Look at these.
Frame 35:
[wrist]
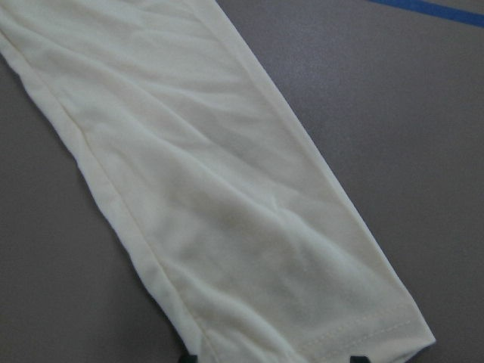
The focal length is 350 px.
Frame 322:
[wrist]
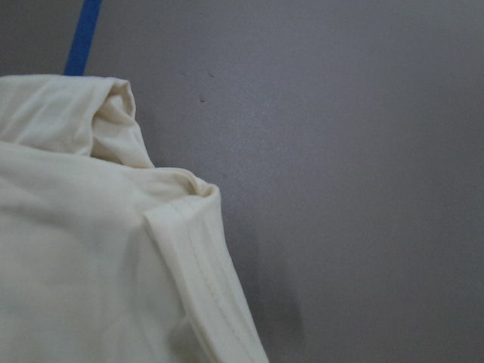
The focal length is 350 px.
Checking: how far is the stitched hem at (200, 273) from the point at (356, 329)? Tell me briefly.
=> Somewhere around 3.8 inches.
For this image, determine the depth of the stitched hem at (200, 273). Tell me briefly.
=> Somewhere near 6.3 inches.
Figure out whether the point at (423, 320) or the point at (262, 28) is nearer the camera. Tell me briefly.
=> The point at (423, 320), it seems.
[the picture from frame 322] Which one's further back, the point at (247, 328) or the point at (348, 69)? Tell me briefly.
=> That would be the point at (348, 69).
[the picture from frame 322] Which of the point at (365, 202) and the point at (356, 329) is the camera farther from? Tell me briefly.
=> The point at (365, 202) is further.
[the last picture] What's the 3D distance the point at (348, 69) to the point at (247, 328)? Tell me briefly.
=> The distance is about 7.9 inches.
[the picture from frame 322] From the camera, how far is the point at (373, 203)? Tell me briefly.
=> Its depth is about 9.0 inches.
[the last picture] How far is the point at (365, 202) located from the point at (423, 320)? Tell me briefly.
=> I get 3.0 inches.
